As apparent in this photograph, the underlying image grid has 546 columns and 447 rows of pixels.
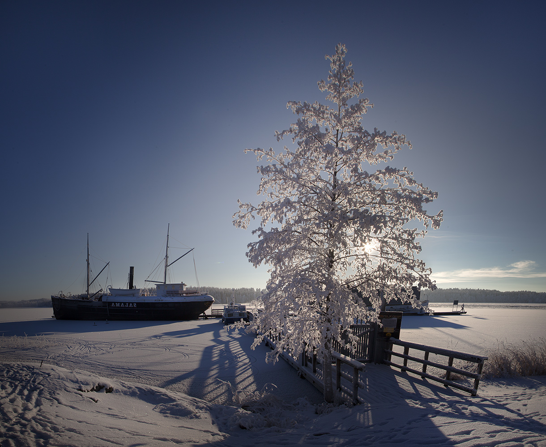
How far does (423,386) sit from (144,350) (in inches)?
459

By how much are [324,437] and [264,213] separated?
174 inches

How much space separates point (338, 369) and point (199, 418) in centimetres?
345

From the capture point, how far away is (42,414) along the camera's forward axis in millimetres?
4469

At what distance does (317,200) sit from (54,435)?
19.1 ft

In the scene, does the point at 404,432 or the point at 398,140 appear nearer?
the point at 404,432

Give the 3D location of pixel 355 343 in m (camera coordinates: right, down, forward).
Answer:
(2.81, 4.09, 9.25)

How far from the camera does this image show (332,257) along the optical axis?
6.43 m

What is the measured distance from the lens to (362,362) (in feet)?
30.3

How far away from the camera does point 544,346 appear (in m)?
9.18

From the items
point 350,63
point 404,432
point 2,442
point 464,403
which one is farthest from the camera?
point 350,63

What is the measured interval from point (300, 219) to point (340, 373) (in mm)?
4251

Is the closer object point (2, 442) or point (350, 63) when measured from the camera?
point (2, 442)

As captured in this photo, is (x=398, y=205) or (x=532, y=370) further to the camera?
(x=532, y=370)

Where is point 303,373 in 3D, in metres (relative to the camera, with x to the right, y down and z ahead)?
(1.00, 4.93, 8.89)

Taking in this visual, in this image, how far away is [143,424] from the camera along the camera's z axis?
4707mm

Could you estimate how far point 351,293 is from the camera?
6027 mm

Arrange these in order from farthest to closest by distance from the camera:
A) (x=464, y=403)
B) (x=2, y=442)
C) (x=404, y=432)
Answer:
(x=464, y=403)
(x=404, y=432)
(x=2, y=442)

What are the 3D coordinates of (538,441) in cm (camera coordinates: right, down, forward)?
(359, 294, 367)

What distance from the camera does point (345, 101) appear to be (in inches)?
257

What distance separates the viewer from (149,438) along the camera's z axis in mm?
4152

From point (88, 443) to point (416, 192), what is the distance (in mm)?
6838

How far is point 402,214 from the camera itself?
5.84m
